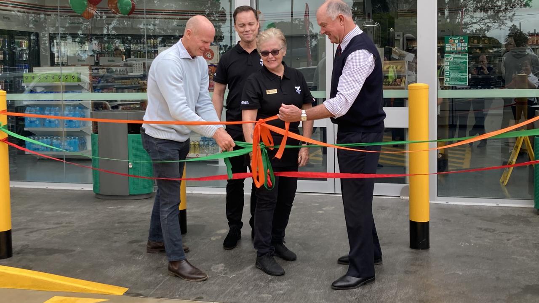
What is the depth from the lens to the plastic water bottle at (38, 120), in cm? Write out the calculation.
Edges: (38, 106), (37, 127)
Physical size parallel to the image plane ≈ 28.6 cm
Apparent size = √((38 - 37)² + (127 - 106)²) = 21 px
Focal length ≈ 610 px
Distance from the camera = focal length · physical size / apparent size = 610 · 28.6 / 21 = 830.8 cm
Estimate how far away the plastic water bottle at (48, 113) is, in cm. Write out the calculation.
Edges: (47, 106), (47, 127)
Physical size parallel to the image plane ≈ 28.2 cm
Apparent size = 127 - 106 = 21 px
Distance from the camera = focal length · physical size / apparent size = 610 · 28.2 / 21 = 819.1 cm
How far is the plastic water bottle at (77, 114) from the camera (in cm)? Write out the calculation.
Edges: (78, 106), (77, 128)
Physical size parallel to the image plane ≈ 28.6 cm
Apparent size = √((78 - 77)² + (128 - 106)²) = 22 px
Distance from the camera = focal length · physical size / apparent size = 610 · 28.6 / 22 = 793.0 cm
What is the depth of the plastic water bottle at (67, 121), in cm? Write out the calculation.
Edges: (67, 106), (67, 128)
Physical size parallel to the image plane ≈ 29.0 cm
Apparent size = 128 - 106 = 22 px
Distance from the camera = focal length · physical size / apparent size = 610 · 29.0 / 22 = 804.1 cm
